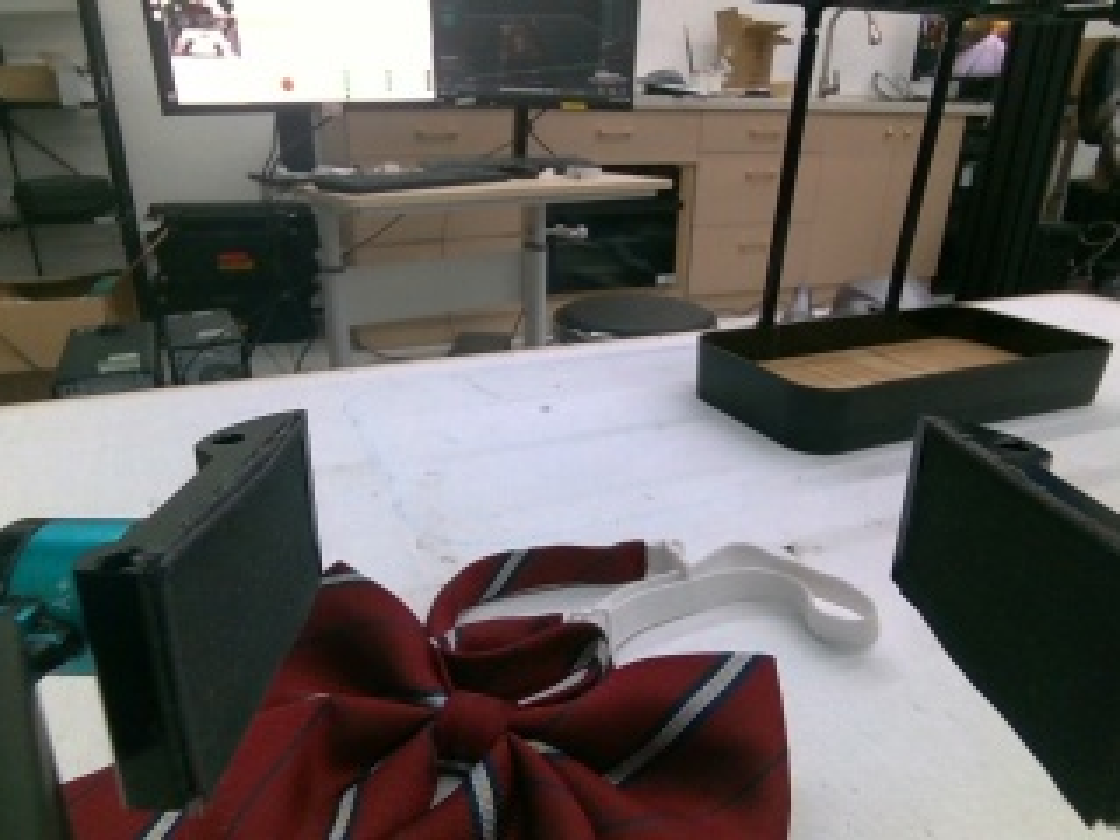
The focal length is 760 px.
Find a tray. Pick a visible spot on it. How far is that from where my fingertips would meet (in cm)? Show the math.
Where the fingertips would meet: pixel (597, 470), depth ≈ 11.4 cm
Tray: pixel (911, 397), depth ≈ 33.1 cm
Forward = object depth − fingertip depth = 33.1 − 11.4 = 21.7 cm
Right of the fingertips ≈ 15.6 cm
Down from the fingertips ≈ -1.7 cm
Total distance = √(forward² + right² + down²) = √(21.7² + 15.6² + (-1.7)²) = 26.8 cm
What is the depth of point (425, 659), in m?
0.175
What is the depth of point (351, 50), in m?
1.596
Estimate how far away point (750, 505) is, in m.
0.283
